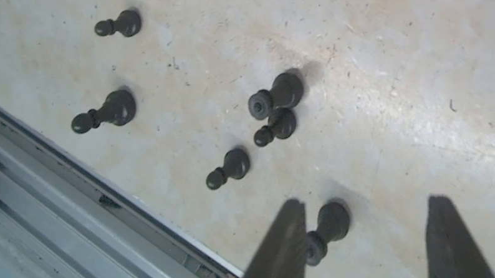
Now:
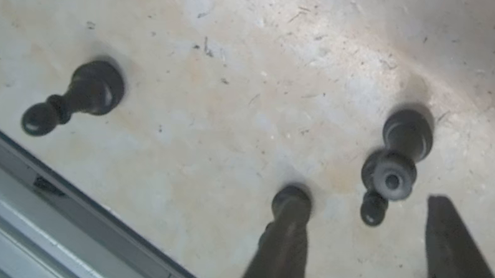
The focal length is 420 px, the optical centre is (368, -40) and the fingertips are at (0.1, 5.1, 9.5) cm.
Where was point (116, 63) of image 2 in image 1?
[129, 89]
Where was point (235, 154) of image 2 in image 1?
[201, 135]
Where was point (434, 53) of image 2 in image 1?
[292, 31]
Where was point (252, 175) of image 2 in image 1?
[213, 147]
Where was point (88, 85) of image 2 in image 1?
[114, 105]
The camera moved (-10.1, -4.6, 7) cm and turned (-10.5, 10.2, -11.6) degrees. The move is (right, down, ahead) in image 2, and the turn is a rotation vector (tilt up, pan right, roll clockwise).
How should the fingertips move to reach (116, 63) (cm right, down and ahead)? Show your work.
In image 1: (129, 89)
Lens distortion: small
With the camera's turn undone = (129, 89) rotated by (10.5, -10.2, 11.6) degrees = (11, -43)
Parallax in y = -43 - 63 = -106 px
Pixels from centre = -43 - (-40) = -3 px
Depth = (focal length * move down - pixels from centre * move ahead) / parallax = (420 * (-4.6) - (-3) * 7) / (-106) = (-1932 - (-21)) / (-106) = -1911 / (-106) = 18.0 cm
Right of the camera: about -10.8 cm
Down from the camera: about 4.1 cm
Offset = (right, down, depth) - fingertips = (-10.8, 4.1, 18.0) - (0.1, 5.1, 9.5) = (-10.9, -1.0, 8.5) cm
Between the fingers? no
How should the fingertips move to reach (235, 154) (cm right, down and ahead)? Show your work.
In image 1: (201, 135)
Lens distortion: small
With the camera's turn undone = (201, 135) rotated by (10.5, -10.2, 11.6) degrees = (92, 17)
Parallax in x = 92 - 235 = -143 px
Pixels from centre = 92 - 368 = -276 px
Depth = (focal length * move right - pixels from centre * move ahead) / parallax = (420 * (-10.1) - (-276) * 7) / (-143) = (-4242 - (-1932)) / (-143) = -2310 / (-143) = 16.2 cm
Right of the camera: about -5.1 cm
Down from the camera: about 7.0 cm
Offset = (right, down, depth) - fingertips = (-5.1, 7.0, 16.2) - (0.1, 5.1, 9.5) = (-5.2, 1.9, 6.7) cm
Between the fingers? no
